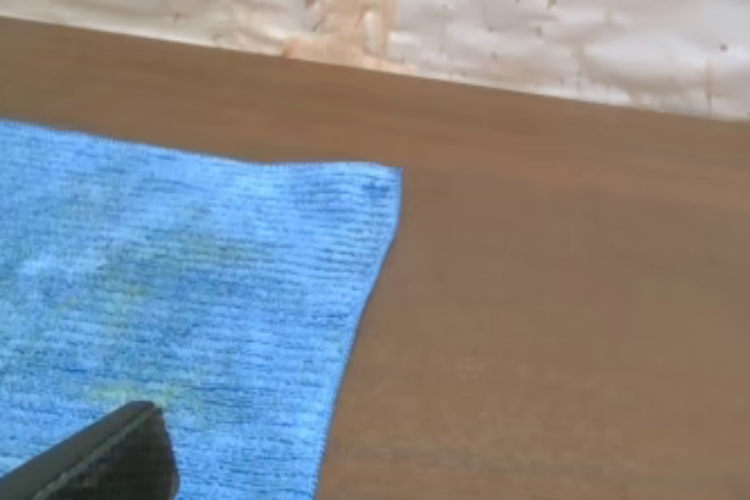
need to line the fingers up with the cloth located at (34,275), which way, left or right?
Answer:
left
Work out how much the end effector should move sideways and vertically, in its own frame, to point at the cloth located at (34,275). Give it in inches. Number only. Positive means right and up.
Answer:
-8.6, -4.6
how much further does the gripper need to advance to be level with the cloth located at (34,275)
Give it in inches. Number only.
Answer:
7.8
